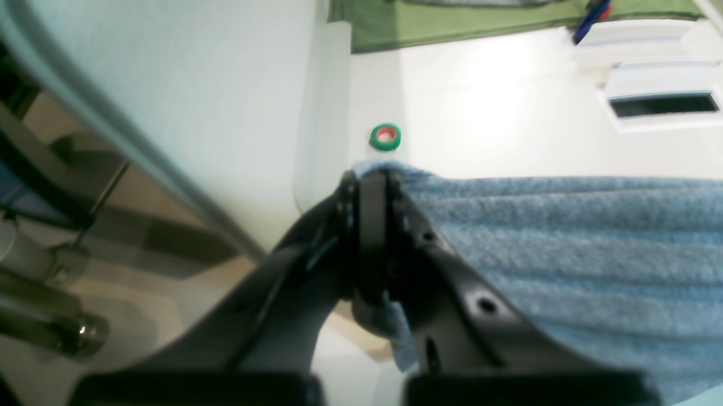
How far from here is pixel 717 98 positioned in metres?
0.496

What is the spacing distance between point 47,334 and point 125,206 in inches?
9.53

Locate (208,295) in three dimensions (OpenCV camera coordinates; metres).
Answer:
(-0.242, 0.136, 0.464)

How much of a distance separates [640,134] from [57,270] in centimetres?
100.5

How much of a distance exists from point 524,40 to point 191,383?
797 mm

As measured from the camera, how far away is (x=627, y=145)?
19.03 inches

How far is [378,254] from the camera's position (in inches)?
3.82

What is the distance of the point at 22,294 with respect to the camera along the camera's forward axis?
39.4 cm

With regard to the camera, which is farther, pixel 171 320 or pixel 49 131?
pixel 49 131

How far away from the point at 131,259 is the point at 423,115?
0.579 meters

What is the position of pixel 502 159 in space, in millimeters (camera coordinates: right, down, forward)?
(225, -78, 511)

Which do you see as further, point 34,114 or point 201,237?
point 34,114

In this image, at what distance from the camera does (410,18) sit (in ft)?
2.458

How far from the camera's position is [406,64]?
67.3 centimetres

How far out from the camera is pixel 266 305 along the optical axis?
0.207 ft

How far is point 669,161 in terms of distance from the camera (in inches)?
18.05

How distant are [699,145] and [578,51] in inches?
10.70

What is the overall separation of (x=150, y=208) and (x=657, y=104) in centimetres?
91.4

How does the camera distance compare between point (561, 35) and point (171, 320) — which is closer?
point (171, 320)

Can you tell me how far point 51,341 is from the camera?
42.0cm

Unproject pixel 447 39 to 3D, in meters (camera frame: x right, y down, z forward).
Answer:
(0.179, -0.375, 0.689)
